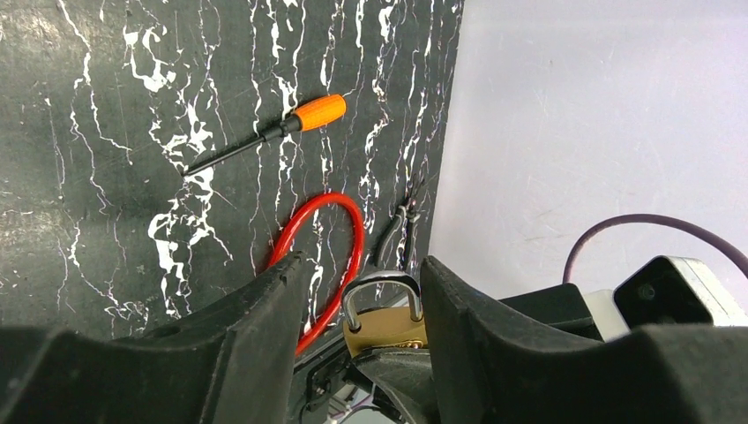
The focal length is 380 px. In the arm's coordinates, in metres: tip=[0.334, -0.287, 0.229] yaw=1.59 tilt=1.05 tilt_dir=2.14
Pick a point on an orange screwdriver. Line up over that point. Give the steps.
Orange screwdriver: at (267, 136)
Going straight down, the gripper lands at: (106, 172)
Offset right in the image ≈ 0.134 m
Offset up in the image ≈ 0.003 m
Image right, in the arm's axes = (cos(yaw), sin(yaw)) = (cos(1.59), sin(1.59)) = (-0.019, 1.000)
Image up, in the arm's axes = (-sin(yaw), cos(yaw)) = (-1.000, -0.019)
Move = offset right × image right + offset up × image up = 0.134 × (-0.019, 1.000) + 0.003 × (-1.000, -0.019) = (-0.006, 0.134) m
Target = tip + move = (0.334, -0.287) + (-0.006, 0.134) = (0.328, -0.153) m
Length of the move = √((-0.006)² + 0.134²) = 0.134 m
Lined up to begin with (within 0.02 m)? 0.134 ≥ 0.02, so no
